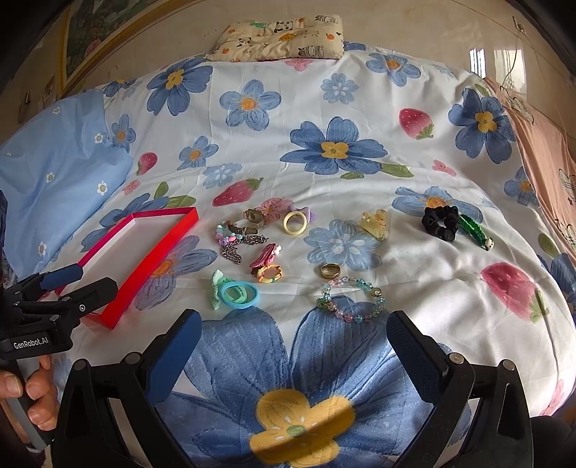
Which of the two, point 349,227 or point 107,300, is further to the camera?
point 349,227

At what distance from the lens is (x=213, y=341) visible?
0.174 m

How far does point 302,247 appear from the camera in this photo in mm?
295

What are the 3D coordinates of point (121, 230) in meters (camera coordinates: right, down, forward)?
(-0.404, -0.037, 0.408)

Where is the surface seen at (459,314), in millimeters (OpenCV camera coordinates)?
(165, 67, 165)

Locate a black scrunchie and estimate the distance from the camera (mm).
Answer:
[440, 222], 284 mm

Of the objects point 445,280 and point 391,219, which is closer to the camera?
point 445,280

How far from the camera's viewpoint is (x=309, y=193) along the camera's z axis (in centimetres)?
40.2

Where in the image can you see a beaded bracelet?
(351, 301)

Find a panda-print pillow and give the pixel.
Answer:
(277, 38)

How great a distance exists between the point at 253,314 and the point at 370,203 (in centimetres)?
26.6

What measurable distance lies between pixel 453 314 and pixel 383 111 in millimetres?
603

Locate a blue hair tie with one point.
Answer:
[238, 295]

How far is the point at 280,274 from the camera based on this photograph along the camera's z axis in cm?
25.2

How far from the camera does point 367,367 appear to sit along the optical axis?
0.143 meters

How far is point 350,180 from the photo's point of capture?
0.420 m

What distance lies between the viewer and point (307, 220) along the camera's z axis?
0.326m

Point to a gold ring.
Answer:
(329, 270)

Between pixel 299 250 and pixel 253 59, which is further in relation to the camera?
pixel 253 59

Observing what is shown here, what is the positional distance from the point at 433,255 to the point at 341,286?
136 millimetres

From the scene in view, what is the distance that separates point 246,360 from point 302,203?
277 mm

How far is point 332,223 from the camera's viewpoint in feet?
1.071
